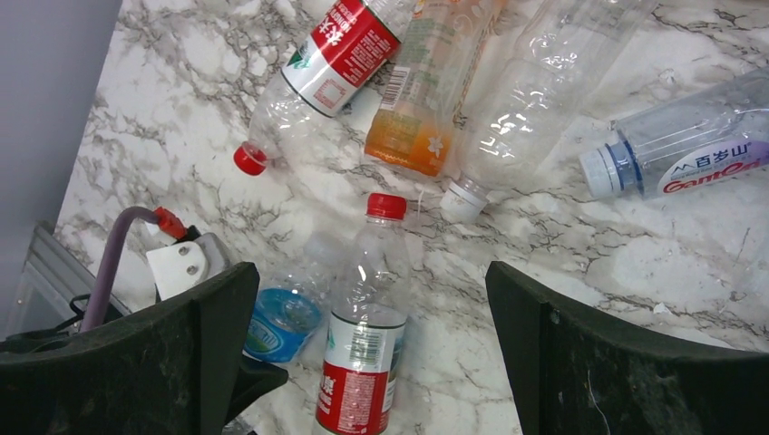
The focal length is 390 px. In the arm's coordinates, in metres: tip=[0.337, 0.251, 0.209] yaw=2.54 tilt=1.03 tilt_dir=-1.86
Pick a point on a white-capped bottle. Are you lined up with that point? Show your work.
White-capped bottle: at (693, 142)
Where the gripper would land if it went straight down: (482, 259)
Error right in the picture ~ 0.136 m
Error up in the picture ~ 0.069 m
Picture right, in the arm's axes = (cos(yaw), sin(yaw)) = (cos(2.54), sin(2.54)) = (-0.824, 0.566)
Picture up, in the arm's axes = (-sin(yaw), cos(yaw)) = (-0.566, -0.824)
Move = error right * picture right + error up * picture up = 0.136 * (-0.824, 0.566) + 0.069 * (-0.566, -0.824) = (-0.151, 0.020) m
Goal = tip + move = (0.337, 0.251) + (-0.151, 0.020) = (0.186, 0.271) m
Distance to move = sqrt((-0.151)**2 + 0.020**2) = 0.152 m
Lined up (within 0.02 m)? 0.152 >= 0.02, so no
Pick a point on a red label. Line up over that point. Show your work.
Red label: at (351, 396)
Where the gripper would land if it went straight down: (482, 259)
Error right in the picture ~ -0.090 m
Error up in the picture ~ -0.106 m
Picture right, in the arm's axes = (cos(yaw), sin(yaw)) = (cos(2.54), sin(2.54)) = (-0.824, 0.566)
Picture up, in the arm's axes = (-sin(yaw), cos(yaw)) = (-0.566, -0.824)
Move = error right * picture right + error up * picture up = -0.090 * (-0.824, 0.566) + (-0.106) * (-0.566, -0.824) = (0.134, 0.036) m
Goal = tip + move = (0.337, 0.251) + (0.134, 0.036) = (0.471, 0.287) m
Distance to move = sqrt(0.134**2 + 0.036**2) = 0.139 m
Already lined up (within 0.02 m)? 0.139 >= 0.02, so no
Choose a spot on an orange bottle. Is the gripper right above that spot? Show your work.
Orange bottle: at (409, 136)
Where the gripper would land if it went straight down: (482, 259)
Error right in the picture ~ -0.036 m
Error up in the picture ~ 0.090 m
Picture right, in the arm's axes = (cos(yaw), sin(yaw)) = (cos(2.54), sin(2.54)) = (-0.824, 0.566)
Picture up, in the arm's axes = (-sin(yaw), cos(yaw)) = (-0.566, -0.824)
Move = error right * picture right + error up * picture up = -0.036 * (-0.824, 0.566) + 0.090 * (-0.566, -0.824) = (-0.021, -0.095) m
Goal = tip + move = (0.337, 0.251) + (-0.021, -0.095) = (0.316, 0.156) m
Distance to move = sqrt((-0.021)**2 + (-0.095)**2) = 0.097 m
Lined up (within 0.02 m)? 0.097 >= 0.02, so no
